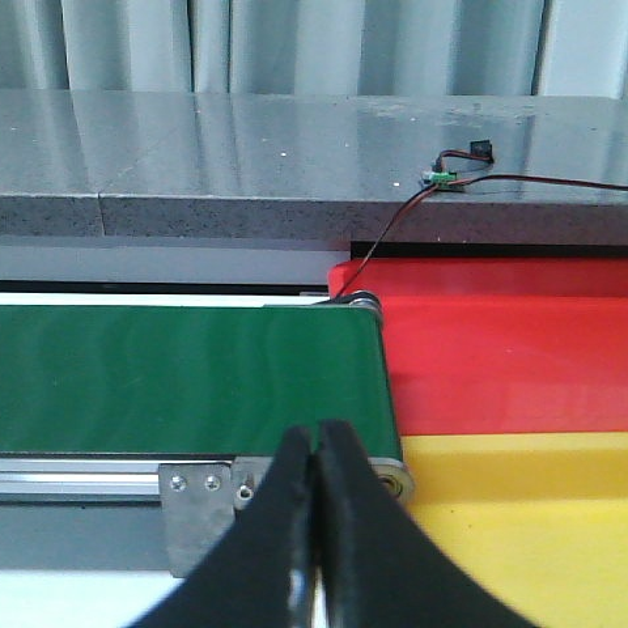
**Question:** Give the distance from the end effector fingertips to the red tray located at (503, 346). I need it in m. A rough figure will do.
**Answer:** 0.43

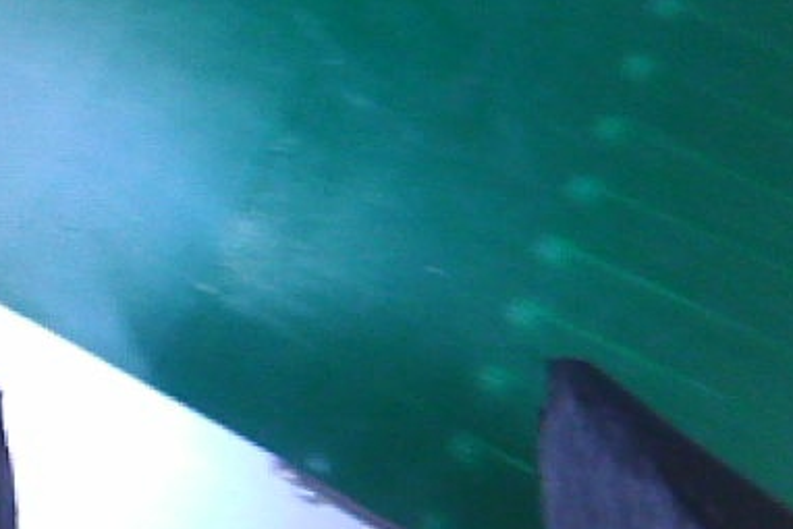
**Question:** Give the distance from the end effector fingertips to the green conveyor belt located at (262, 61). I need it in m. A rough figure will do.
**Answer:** 0.11

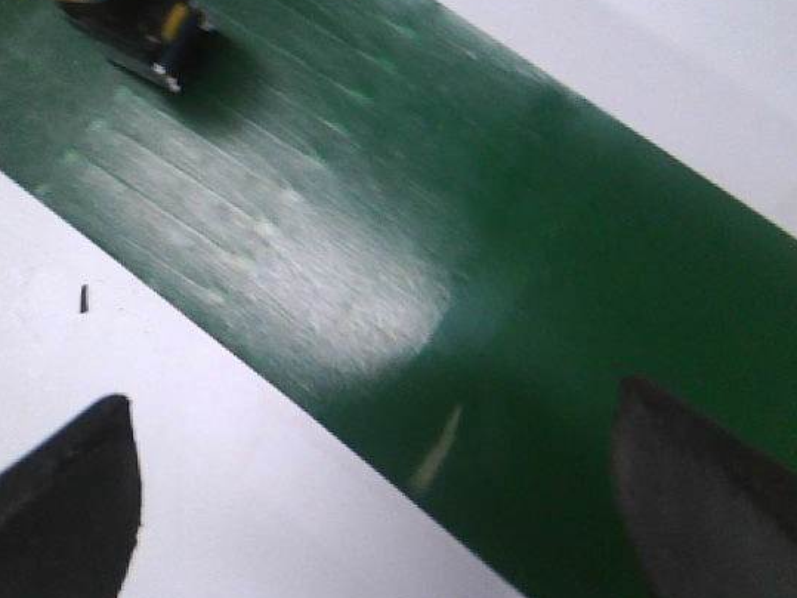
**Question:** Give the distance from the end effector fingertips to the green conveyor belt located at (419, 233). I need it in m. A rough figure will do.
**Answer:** 0.14

